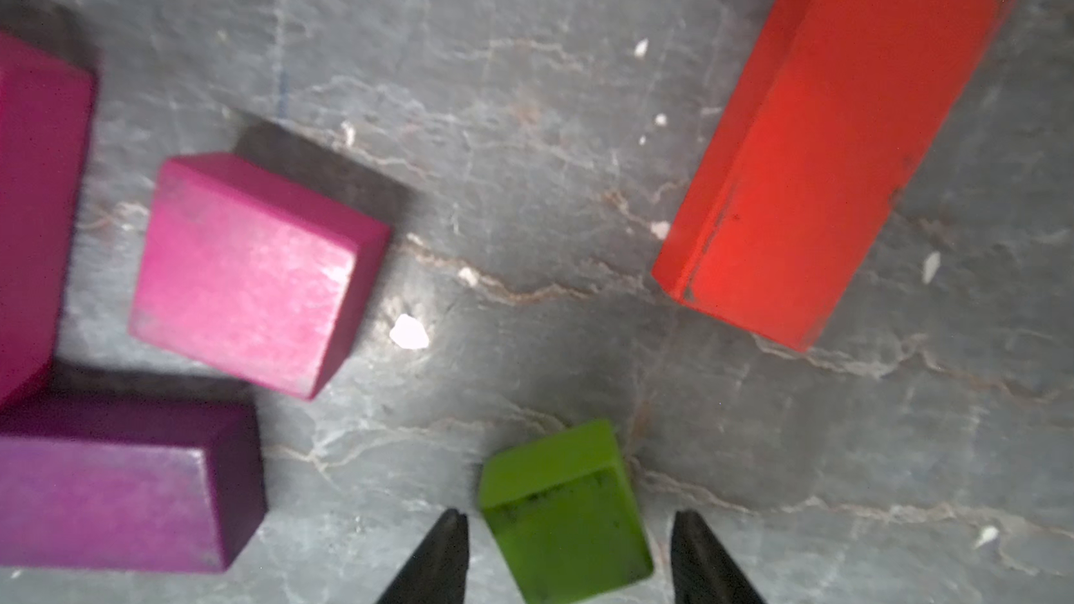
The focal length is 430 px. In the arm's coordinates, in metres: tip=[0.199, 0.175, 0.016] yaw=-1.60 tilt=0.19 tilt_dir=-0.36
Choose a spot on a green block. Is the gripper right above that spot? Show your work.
Green block: at (557, 505)
Where the gripper would land: (579, 529)
Gap right in the image ~ -0.005 m
Gap up in the image ~ 0.012 m
Image right, in the arm's axes = (cos(yaw), sin(yaw)) = (cos(-1.60), sin(-1.60)) = (-0.029, -1.000)
Image up, in the arm's axes = (-sin(yaw), cos(yaw)) = (1.000, -0.029)
Move = gap right * image right + gap up * image up = -0.005 * (-0.029, -1.000) + 0.012 * (1.000, -0.029) = (0.012, 0.005) m
New position = tip + move = (0.199, 0.175) + (0.012, 0.005) = (0.211, 0.180) m
Distance to move = sqrt(0.012**2 + 0.005**2) = 0.013 m
Lined up (within 0.02 m)? 0.013 < 0.02, so yes
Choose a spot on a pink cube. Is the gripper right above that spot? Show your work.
Pink cube: at (261, 258)
Where the gripper would land: (579, 529)
Gap right in the image ~ -0.052 m
Gap up in the image ~ 0.060 m
Image right, in the arm's axes = (cos(yaw), sin(yaw)) = (cos(-1.60), sin(-1.60)) = (-0.029, -1.000)
Image up, in the arm's axes = (-sin(yaw), cos(yaw)) = (1.000, -0.029)
Move = gap right * image right + gap up * image up = -0.052 * (-0.029, -1.000) + 0.060 * (1.000, -0.029) = (0.062, 0.050) m
New position = tip + move = (0.199, 0.175) + (0.062, 0.050) = (0.261, 0.225) m
Distance to move = sqrt(0.062**2 + 0.050**2) = 0.080 m
Lined up (within 0.02 m)? 0.080 >= 0.02, so no
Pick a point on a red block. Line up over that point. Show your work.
Red block: at (888, 11)
Where the gripper would land: (579, 529)
Gap right in the image ~ 0.044 m
Gap up in the image ~ 0.093 m
Image right, in the arm's axes = (cos(yaw), sin(yaw)) = (cos(-1.60), sin(-1.60)) = (-0.029, -1.000)
Image up, in the arm's axes = (-sin(yaw), cos(yaw)) = (1.000, -0.029)
Move = gap right * image right + gap up * image up = 0.044 * (-0.029, -1.000) + 0.093 * (1.000, -0.029) = (0.092, -0.047) m
New position = tip + move = (0.199, 0.175) + (0.092, -0.047) = (0.291, 0.128) m
Distance to move = sqrt(0.092**2 + (-0.047)**2) = 0.103 m
Lined up to begin with (within 0.02 m)? 0.103 >= 0.02, so no
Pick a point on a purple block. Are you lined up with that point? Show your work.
Purple block: at (116, 483)
Where the gripper would land: (579, 529)
Gap right in the image ~ -0.088 m
Gap up in the image ~ 0.018 m
Image right, in the arm's axes = (cos(yaw), sin(yaw)) = (cos(-1.60), sin(-1.60)) = (-0.029, -1.000)
Image up, in the arm's axes = (-sin(yaw), cos(yaw)) = (1.000, -0.029)
Move = gap right * image right + gap up * image up = -0.088 * (-0.029, -1.000) + 0.018 * (1.000, -0.029) = (0.021, 0.087) m
New position = tip + move = (0.199, 0.175) + (0.021, 0.087) = (0.220, 0.262) m
Distance to move = sqrt(0.021**2 + 0.087**2) = 0.089 m
Lined up (within 0.02 m)? 0.089 >= 0.02, so no
